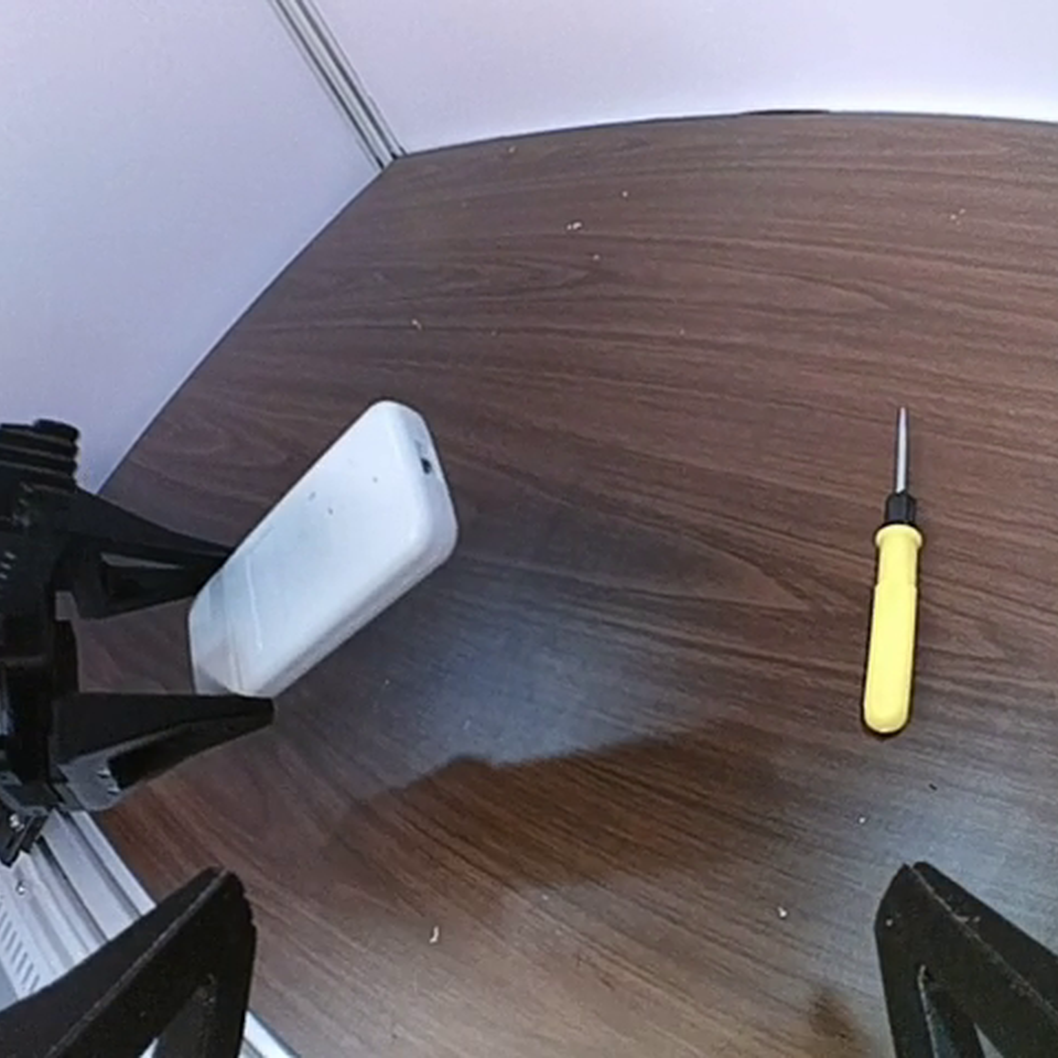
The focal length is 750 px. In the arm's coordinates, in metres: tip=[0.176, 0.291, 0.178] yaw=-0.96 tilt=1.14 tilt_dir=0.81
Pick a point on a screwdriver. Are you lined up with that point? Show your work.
Screwdriver: pixel (900, 538)
Going straight down, the gripper lands at: (769, 977)
Offset right in the image: about 0.078 m
Offset up in the image: about 0.150 m
Image right, in the arm's axes = (cos(yaw), sin(yaw)) = (cos(-0.96), sin(-0.96)) = (0.574, -0.819)
Image up, in the arm's axes = (-sin(yaw), cos(yaw)) = (0.819, 0.574)
Move = offset right * image right + offset up * image up = 0.078 * (0.574, -0.819) + 0.150 * (0.819, 0.574) = (0.168, 0.022) m
Target = tip + move = (0.176, 0.291) + (0.168, 0.022) = (0.344, 0.313) m
Distance to move = sqrt(0.168^2 + 0.022^2) = 0.169 m
Lined up (within 0.02 m)? 0.169 >= 0.02, so no
